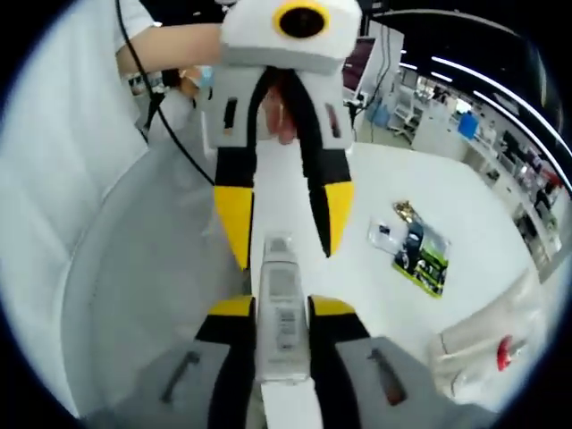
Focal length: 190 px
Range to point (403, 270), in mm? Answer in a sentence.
The range from the camera to point (403, 270) is 245 mm.
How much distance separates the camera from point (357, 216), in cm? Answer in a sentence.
From the viewpoint of this photo, point (357, 216) is 32.2 cm away.
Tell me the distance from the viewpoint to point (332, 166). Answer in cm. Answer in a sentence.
The estimated depth of point (332, 166) from the camera is 10.6 cm.
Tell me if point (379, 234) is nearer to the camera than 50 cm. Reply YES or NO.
YES.
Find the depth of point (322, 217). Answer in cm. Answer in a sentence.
Point (322, 217) appears at a camera distance of 11.2 cm.
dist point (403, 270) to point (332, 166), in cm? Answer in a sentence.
Measured point to point, point (403, 270) and point (332, 166) are 24.3 cm apart.
